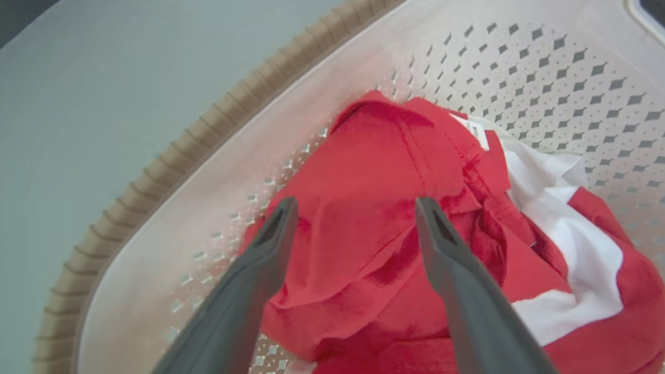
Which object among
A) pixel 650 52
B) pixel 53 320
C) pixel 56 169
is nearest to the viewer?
pixel 53 320

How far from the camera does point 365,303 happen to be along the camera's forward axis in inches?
5.92

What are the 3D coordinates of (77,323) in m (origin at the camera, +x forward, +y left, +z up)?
(0.104, 0.090, -0.048)

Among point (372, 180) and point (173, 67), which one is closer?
point (372, 180)

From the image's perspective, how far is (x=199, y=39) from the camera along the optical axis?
0.980 feet

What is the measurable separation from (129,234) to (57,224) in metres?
0.244

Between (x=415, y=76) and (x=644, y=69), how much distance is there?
116mm

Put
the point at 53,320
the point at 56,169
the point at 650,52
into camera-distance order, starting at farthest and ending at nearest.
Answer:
the point at 56,169 > the point at 650,52 > the point at 53,320

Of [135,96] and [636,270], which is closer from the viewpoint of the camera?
[636,270]

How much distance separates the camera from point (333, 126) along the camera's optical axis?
0.505ft

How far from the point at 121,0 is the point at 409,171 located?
36.2 cm

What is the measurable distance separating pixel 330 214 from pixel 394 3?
95 millimetres

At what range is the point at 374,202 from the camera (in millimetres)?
145

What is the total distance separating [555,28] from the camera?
5.77 inches

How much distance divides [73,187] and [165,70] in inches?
5.39

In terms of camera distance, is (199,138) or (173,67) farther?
(173,67)

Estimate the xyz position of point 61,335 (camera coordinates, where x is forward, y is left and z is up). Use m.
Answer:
(0.099, 0.092, -0.050)

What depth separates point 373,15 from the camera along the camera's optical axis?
0.385ft

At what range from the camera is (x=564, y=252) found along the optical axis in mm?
153

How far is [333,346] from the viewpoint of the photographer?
0.513 feet

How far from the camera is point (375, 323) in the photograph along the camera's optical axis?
0.517ft

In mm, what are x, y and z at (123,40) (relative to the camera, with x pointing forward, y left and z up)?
(307, 210, 148)

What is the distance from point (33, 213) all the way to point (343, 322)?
314mm
